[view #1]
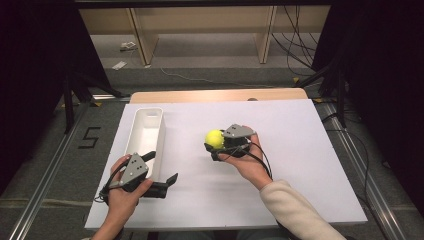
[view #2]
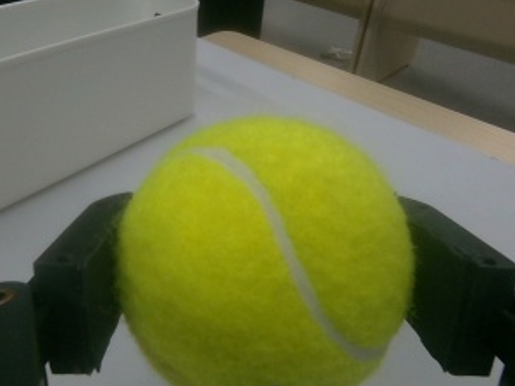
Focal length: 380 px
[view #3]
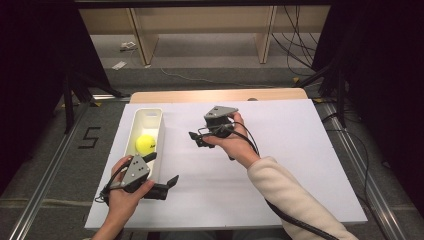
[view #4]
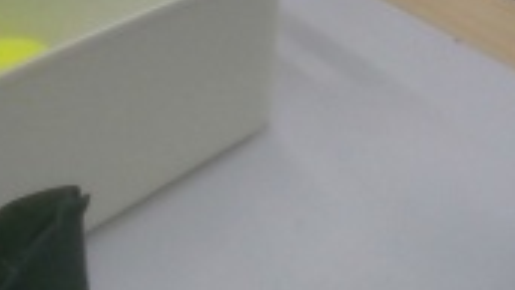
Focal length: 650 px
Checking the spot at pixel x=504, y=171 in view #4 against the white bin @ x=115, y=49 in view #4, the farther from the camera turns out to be the spot at pixel x=504, y=171 in view #4.
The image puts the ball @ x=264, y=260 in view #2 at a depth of 0.07 m.
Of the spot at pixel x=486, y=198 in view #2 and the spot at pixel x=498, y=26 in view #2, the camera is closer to the spot at pixel x=486, y=198 in view #2.
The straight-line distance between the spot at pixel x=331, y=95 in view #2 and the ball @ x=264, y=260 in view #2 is 0.34 m.
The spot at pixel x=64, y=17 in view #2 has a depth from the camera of 0.28 m.
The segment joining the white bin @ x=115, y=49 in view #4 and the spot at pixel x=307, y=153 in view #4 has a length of 0.12 m.
